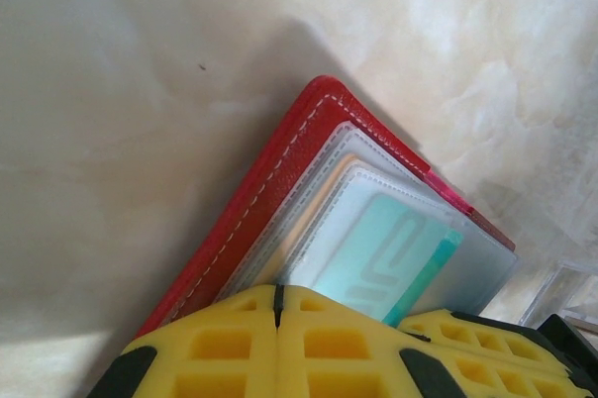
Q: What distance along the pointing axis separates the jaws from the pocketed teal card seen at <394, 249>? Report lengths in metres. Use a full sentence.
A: Along the gripper's pointing direction, the pocketed teal card seen at <394, 249> lies ahead of the fingertips by 0.02 metres.
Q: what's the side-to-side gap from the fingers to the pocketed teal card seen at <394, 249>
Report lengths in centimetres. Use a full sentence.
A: Measured left/right from the fingertips, the pocketed teal card seen at <394, 249> sits 3 centimetres to the right.
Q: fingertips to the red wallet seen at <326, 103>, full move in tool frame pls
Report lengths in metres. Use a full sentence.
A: The TCP reaches the red wallet seen at <326, 103> after a tool-frame translation of 0.01 metres to the right, 0.05 metres up and 0.01 metres forward.
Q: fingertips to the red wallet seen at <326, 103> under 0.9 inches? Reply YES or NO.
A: NO
